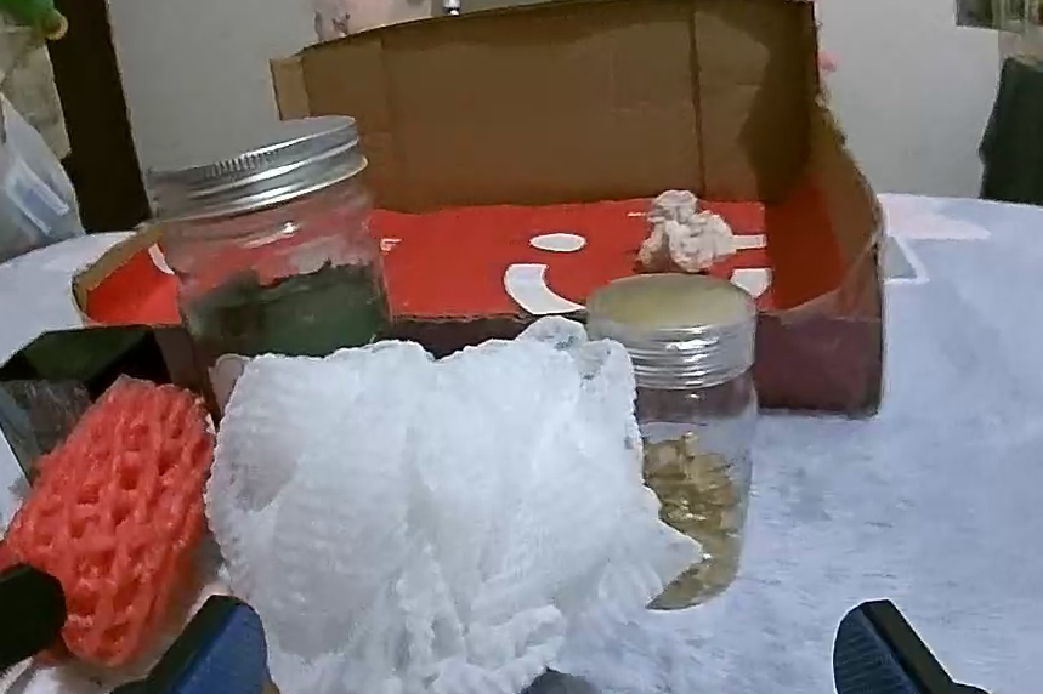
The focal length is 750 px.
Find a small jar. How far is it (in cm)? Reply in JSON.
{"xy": [682, 329], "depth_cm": 16.1}
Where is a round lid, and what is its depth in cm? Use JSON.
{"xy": [311, 153], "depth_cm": 16.2}
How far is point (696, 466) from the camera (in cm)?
17.3
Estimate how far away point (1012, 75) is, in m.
1.028
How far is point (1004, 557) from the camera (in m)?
0.183
